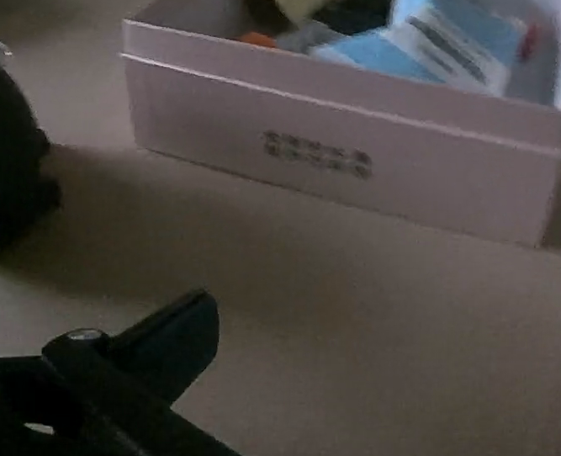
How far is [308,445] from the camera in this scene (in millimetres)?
196

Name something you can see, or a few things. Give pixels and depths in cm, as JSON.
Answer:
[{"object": "pink box", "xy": [339, 119], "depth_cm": 24.9}]

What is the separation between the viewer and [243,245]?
0.859 feet

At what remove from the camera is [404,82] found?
0.227 metres

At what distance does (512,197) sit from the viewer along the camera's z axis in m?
0.240

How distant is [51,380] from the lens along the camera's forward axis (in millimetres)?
84

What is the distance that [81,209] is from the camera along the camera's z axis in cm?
27.9

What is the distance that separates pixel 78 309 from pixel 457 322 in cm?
14.6

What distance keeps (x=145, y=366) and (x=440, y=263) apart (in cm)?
17.0

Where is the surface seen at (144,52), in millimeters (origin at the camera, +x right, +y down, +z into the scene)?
(-63, -76, 270)

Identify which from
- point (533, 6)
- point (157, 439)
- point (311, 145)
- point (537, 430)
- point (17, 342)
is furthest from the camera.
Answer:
point (533, 6)

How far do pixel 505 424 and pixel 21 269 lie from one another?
0.199 meters

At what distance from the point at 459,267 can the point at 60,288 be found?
0.163 meters

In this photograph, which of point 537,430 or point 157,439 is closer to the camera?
point 157,439

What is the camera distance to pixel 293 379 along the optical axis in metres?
0.215

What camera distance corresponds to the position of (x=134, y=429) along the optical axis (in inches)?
2.85

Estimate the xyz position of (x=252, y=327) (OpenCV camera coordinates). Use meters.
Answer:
(-0.011, 0.037, 0.231)

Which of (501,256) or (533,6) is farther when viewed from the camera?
(533,6)
